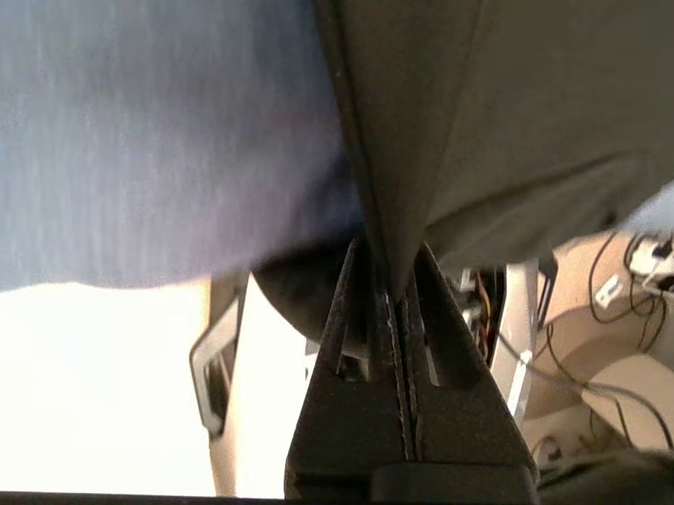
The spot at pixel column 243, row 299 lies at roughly 51 centimetres from the camera.
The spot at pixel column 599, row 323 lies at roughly 113 centimetres from the camera.
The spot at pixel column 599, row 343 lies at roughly 115 centimetres from the camera.
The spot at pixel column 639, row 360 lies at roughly 114 centimetres from the camera.
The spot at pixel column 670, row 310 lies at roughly 123 centimetres from the camera.
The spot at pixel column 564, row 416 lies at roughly 136 centimetres from the camera.
